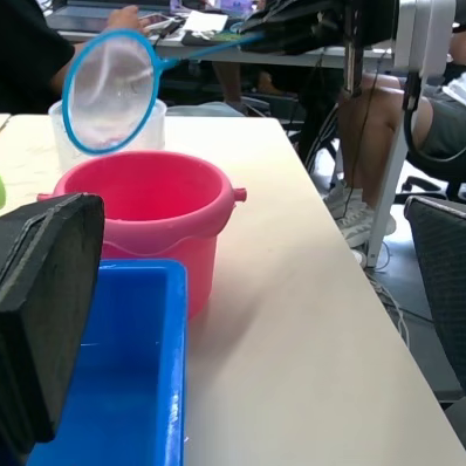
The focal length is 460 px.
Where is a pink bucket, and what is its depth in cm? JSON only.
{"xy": [169, 201], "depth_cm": 33.5}
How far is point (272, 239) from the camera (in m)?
0.406
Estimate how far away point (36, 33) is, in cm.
87.2
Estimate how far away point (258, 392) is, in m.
0.268
